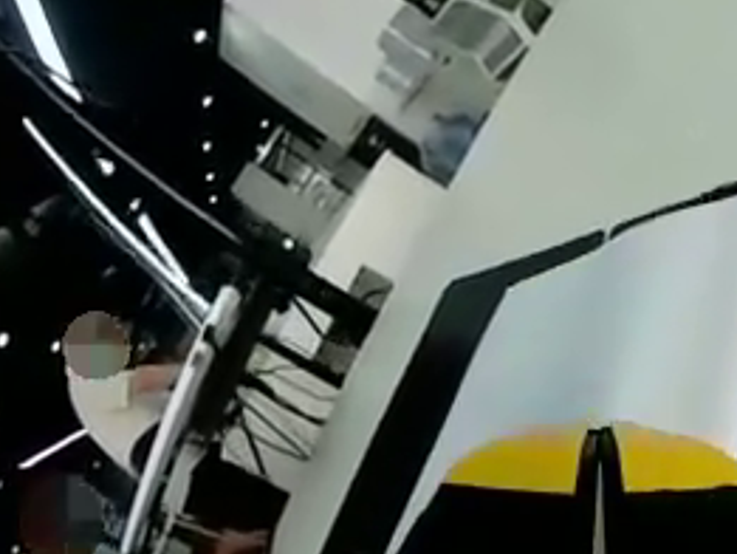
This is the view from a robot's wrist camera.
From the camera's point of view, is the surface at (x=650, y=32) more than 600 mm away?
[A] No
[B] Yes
A

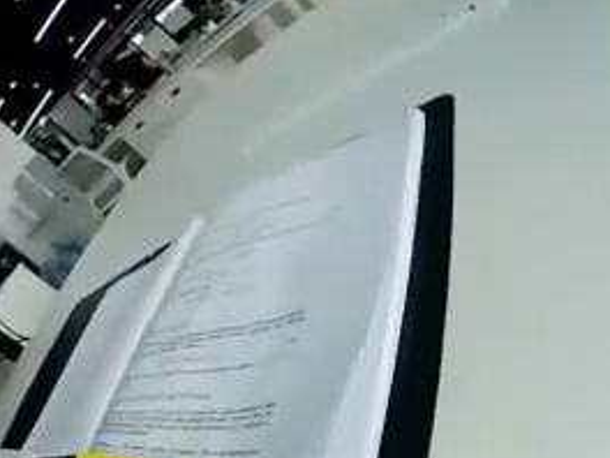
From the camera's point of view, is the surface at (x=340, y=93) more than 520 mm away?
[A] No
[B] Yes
A

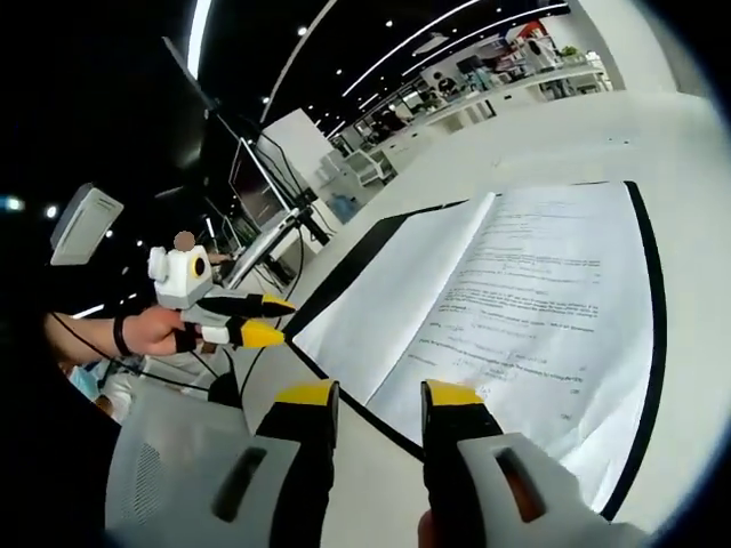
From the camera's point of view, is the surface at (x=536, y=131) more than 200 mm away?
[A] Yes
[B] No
A

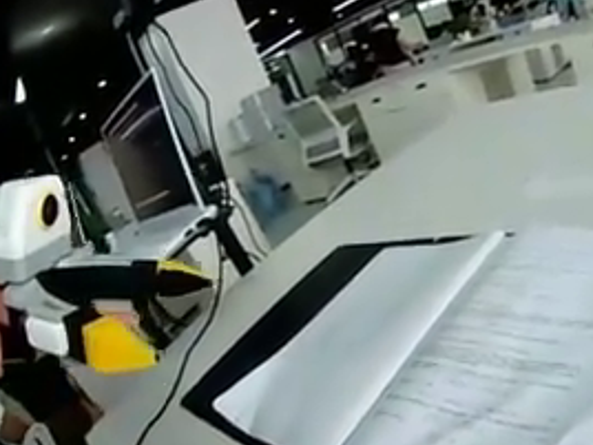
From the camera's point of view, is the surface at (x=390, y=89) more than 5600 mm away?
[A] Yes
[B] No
B

